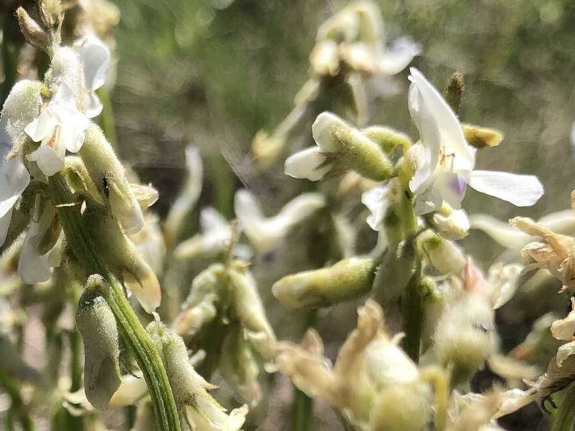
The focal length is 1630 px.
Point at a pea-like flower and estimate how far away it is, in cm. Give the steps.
Position in the image: (453, 164)
Endpoints: (410, 72), (514, 205)
Size in the image = sqrt((514 - 410)**2 + (205 - 72)**2) = 169 px
Real size ~ 2.0 cm
Distance from the camera = focal length * real size / size in the image = 1630 * 2.0 / 169 = 19.3 cm
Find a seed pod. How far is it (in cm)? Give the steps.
Position in the image: (99, 345)
Endpoints: (92, 277), (103, 412)
Size in the image = sqrt((103 - 92)**2 + (412 - 277)**2) = 135 px
Real size ~ 1.4 cm
Distance from the camera = focal length * real size / size in the image = 1630 * 1.4 / 135 = 16.9 cm
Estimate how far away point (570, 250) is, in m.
0.182
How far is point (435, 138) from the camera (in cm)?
18.7
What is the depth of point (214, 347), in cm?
22.5
